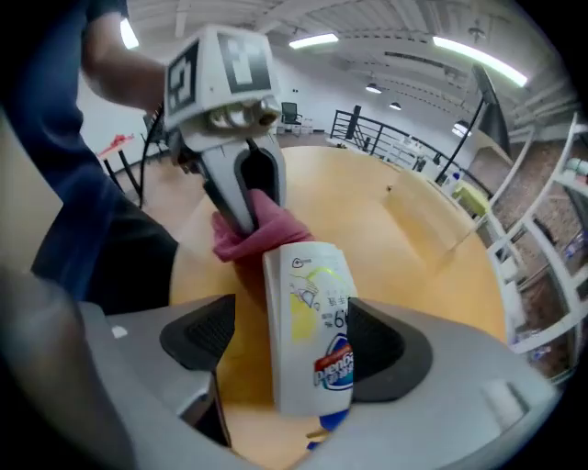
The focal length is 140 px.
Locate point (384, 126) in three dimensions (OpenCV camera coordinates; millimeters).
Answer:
(2083, -2356, 2337)

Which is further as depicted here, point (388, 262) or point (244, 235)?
point (388, 262)

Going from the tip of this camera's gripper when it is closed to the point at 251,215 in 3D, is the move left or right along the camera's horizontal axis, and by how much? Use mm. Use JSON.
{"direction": "left", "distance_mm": 31}

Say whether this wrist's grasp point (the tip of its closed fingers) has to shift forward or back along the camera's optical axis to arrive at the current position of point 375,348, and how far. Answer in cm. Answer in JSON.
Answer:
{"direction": "back", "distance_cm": 5.5}

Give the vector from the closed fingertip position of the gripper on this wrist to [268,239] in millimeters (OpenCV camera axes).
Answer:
(-14, -45, 20)

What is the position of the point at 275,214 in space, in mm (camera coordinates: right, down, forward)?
(-17, -16, 137)

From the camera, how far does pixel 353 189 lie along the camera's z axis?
0.34 meters

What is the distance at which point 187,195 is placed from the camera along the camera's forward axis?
58.64 inches

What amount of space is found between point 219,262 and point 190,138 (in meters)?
0.14

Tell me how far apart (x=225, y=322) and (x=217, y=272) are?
10.4 centimetres

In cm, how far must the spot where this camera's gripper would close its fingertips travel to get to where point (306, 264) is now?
3.2

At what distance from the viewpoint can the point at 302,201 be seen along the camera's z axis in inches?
10.93

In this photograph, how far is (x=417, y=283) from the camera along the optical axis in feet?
0.56

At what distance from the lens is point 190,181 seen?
1.69 meters

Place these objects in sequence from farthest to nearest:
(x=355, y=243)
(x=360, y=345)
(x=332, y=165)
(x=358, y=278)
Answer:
(x=332, y=165) > (x=355, y=243) > (x=358, y=278) > (x=360, y=345)

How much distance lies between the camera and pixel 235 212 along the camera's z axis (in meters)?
0.11

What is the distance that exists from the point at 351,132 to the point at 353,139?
0.756ft

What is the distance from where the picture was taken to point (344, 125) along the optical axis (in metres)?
3.37

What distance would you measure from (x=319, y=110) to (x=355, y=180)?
4.91m

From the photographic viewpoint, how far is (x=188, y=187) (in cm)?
158.7

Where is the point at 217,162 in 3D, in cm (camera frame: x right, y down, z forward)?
(-5.8, -5.3, 9.5)

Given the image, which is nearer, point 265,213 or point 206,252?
point 265,213

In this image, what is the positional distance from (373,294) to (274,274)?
0.14 metres

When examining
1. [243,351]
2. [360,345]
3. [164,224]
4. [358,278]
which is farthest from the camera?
[164,224]

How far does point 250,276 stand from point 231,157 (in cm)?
13.0

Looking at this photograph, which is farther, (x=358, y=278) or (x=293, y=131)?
(x=293, y=131)

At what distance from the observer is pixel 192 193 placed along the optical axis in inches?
59.57
